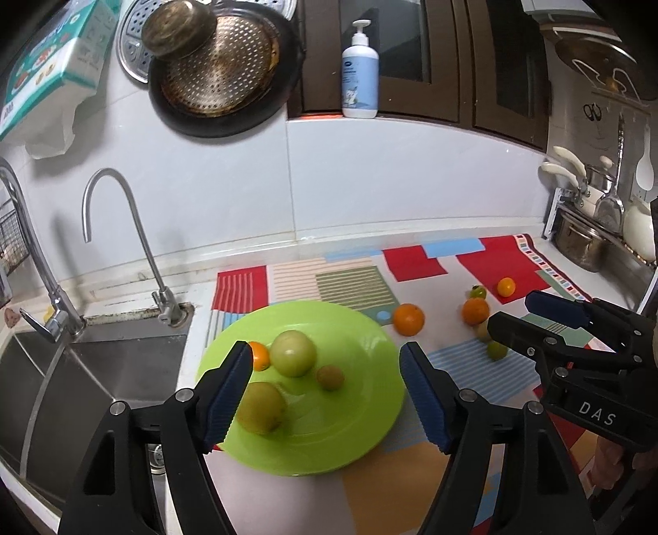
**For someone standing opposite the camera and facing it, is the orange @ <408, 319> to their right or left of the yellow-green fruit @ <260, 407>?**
left

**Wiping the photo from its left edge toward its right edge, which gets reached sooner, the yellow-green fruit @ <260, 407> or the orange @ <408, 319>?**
the yellow-green fruit

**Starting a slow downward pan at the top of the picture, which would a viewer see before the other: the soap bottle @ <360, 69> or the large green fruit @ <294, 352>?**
the soap bottle

